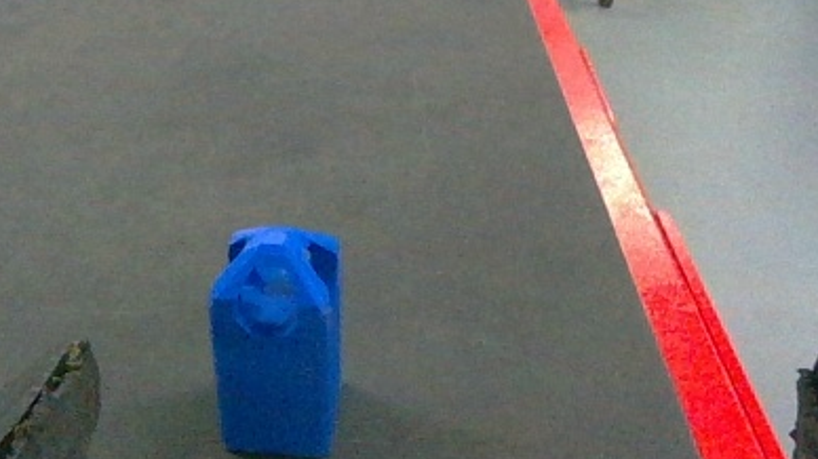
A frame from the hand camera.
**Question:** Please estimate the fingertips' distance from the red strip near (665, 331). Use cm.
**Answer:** 37.0 centimeters.

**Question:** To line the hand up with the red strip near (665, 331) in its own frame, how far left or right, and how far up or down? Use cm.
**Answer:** Right by 14.0 centimeters, then down by 22.7 centimeters.

